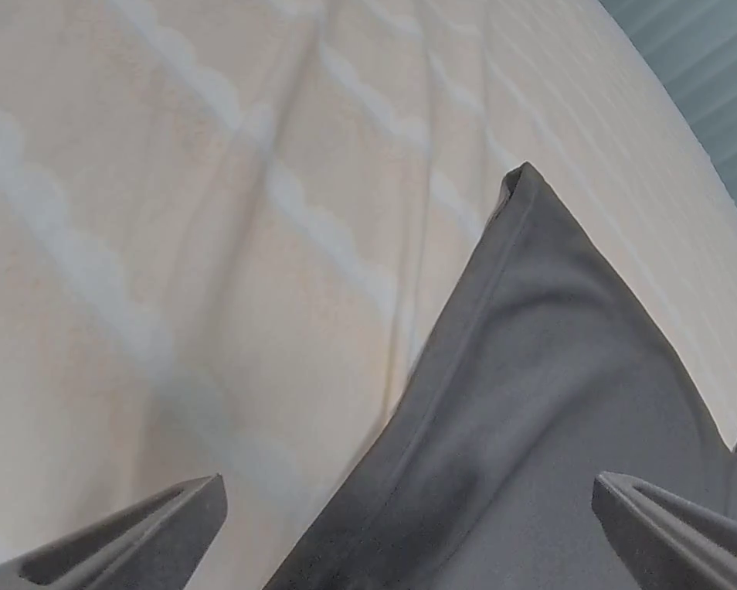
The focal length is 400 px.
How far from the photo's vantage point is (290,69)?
0.543 feet

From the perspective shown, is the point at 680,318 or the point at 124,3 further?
the point at 680,318

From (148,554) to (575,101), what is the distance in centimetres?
45.8

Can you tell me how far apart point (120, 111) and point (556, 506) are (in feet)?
0.780

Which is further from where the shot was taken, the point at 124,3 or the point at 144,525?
the point at 124,3

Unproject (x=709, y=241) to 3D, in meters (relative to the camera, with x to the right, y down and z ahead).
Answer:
(0.543, -0.085, 0.507)

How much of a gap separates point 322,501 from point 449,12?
33.7 cm

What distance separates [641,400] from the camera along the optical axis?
0.723ft

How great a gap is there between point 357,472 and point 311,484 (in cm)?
1.5

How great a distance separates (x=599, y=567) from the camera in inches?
6.25

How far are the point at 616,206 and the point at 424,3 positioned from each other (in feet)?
0.771

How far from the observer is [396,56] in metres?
0.214

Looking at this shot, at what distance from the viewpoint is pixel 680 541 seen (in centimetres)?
5.2

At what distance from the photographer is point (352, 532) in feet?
0.373

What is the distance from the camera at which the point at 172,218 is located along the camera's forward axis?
0.124 metres

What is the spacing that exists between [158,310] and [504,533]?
14.8cm

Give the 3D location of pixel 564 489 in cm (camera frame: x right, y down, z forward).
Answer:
(9.0, 9.1, 16.3)

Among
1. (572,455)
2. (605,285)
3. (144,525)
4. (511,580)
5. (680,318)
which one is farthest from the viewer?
(680,318)

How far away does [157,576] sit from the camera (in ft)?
0.214

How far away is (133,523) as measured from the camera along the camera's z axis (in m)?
0.067

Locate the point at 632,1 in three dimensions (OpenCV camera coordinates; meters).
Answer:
(0.885, -1.013, 1.004)

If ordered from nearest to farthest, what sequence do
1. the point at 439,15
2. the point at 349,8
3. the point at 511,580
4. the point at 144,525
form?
the point at 144,525, the point at 511,580, the point at 349,8, the point at 439,15
